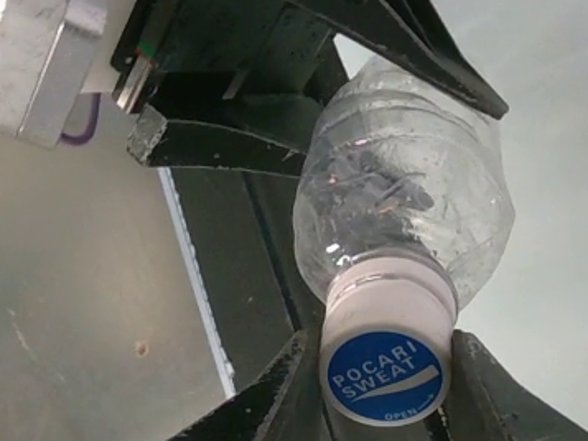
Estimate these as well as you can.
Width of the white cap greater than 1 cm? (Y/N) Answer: Y
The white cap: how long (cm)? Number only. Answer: 3.9
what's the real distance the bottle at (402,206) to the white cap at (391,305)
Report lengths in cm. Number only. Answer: 5.4
